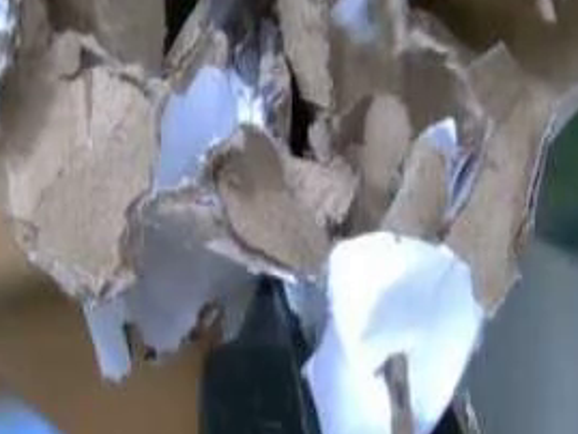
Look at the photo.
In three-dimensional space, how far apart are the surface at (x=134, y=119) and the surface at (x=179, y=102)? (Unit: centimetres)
0.8
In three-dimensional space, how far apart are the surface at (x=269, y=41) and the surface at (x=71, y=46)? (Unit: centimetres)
3.6
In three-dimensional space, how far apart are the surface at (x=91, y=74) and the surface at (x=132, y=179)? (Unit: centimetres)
1.6
